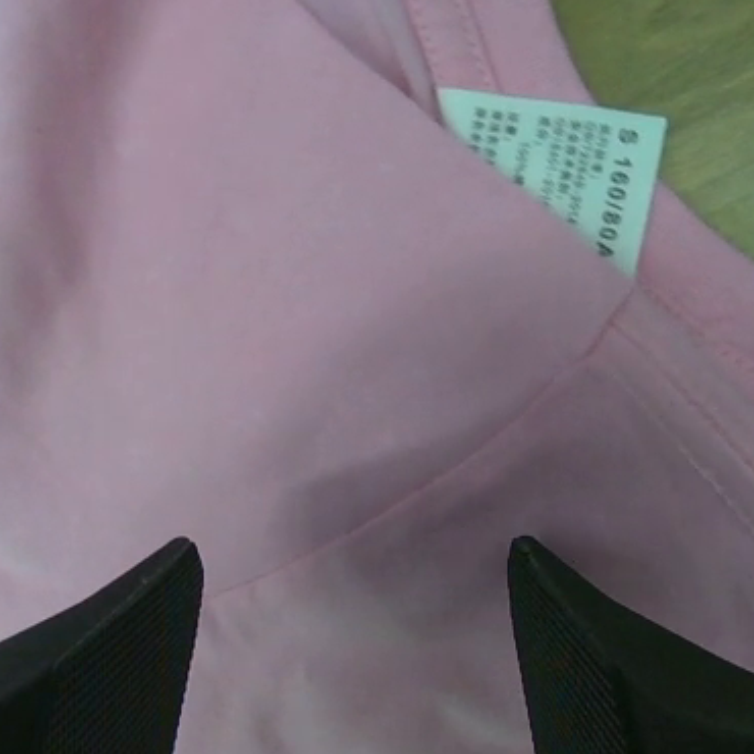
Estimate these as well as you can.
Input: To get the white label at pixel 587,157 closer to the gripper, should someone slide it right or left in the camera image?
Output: Left
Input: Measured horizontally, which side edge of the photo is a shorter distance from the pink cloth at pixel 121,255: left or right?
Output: Left
